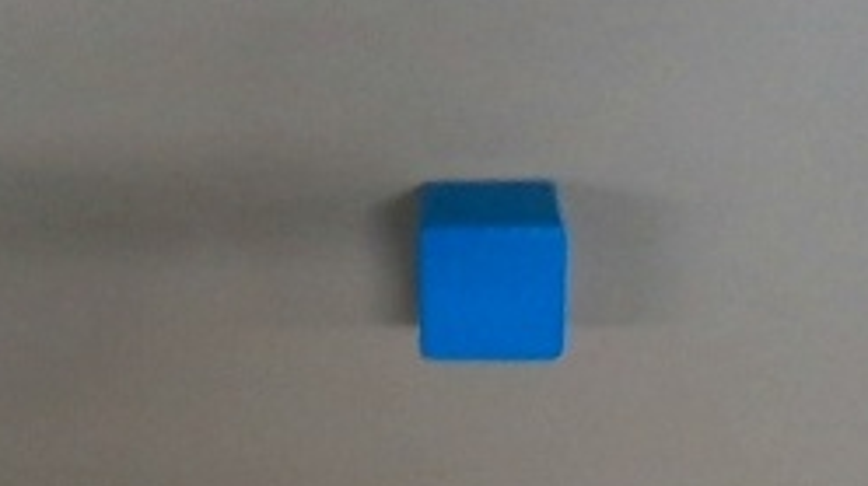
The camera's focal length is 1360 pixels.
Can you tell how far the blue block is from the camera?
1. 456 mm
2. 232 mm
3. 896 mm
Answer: 1
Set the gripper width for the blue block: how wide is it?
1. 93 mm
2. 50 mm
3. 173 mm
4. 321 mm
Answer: 2
